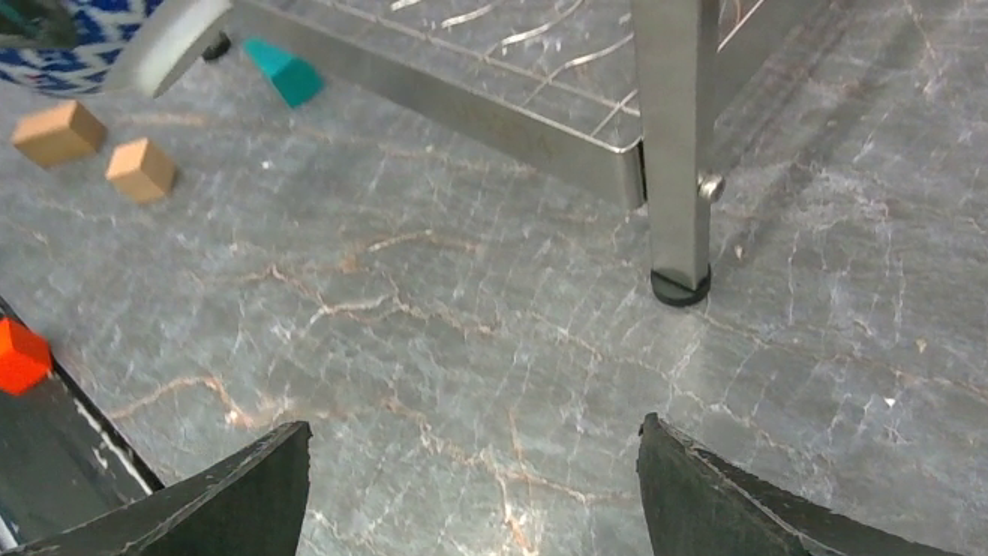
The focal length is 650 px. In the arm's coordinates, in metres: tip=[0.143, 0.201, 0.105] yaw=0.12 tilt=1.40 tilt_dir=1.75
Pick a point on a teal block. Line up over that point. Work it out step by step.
Teal block: pixel (294, 78)
Where the gripper would land: (559, 534)
Gap right in the picture ≈ -0.138 m
Gap up in the picture ≈ 0.275 m
Picture right, in the arm's axes = (cos(yaw), sin(yaw)) = (cos(0.12), sin(0.12)) = (0.993, 0.120)
Picture up, in the arm's axes = (-sin(yaw), cos(yaw)) = (-0.120, 0.993)
Move = gap right × picture right + gap up × picture up = -0.138 × (0.993, 0.120) + 0.275 × (-0.120, 0.993) = (-0.170, 0.257) m
New position = tip + move = (0.143, 0.201) + (-0.170, 0.257) = (-0.027, 0.458) m
Distance to move = √((-0.170)² + 0.257²) = 0.308 m
Lined up before the move (within 0.02 m)? 0.308 ≥ 0.02, so no
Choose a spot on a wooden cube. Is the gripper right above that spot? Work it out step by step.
Wooden cube: pixel (60, 134)
Where the gripper would land: (559, 534)
Gap right in the picture ≈ -0.315 m
Gap up in the picture ≈ 0.283 m
Picture right, in the arm's axes = (cos(yaw), sin(yaw)) = (cos(0.12), sin(0.12)) = (0.993, 0.120)
Picture up, in the arm's axes = (-sin(yaw), cos(yaw)) = (-0.120, 0.993)
Move = gap right × picture right + gap up × picture up = -0.315 × (0.993, 0.120) + 0.283 × (-0.120, 0.993) = (-0.347, 0.243) m
New position = tip + move = (0.143, 0.201) + (-0.347, 0.243) = (-0.204, 0.444) m
Distance to move = √((-0.347)² + 0.243²) = 0.424 m
Lined up (within 0.02 m)? 0.424 ≥ 0.02, so no
